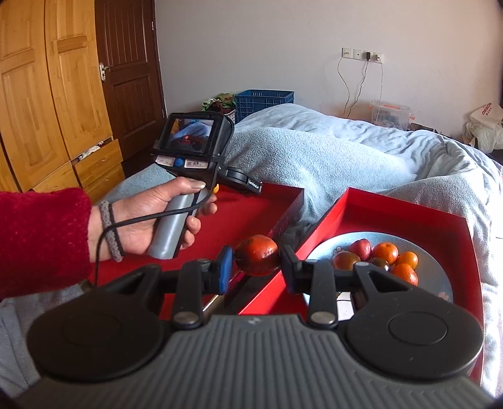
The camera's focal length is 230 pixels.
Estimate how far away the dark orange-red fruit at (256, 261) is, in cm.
13.5
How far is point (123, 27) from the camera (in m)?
1.575
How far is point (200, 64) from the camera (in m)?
2.100
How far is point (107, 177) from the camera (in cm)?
146.2
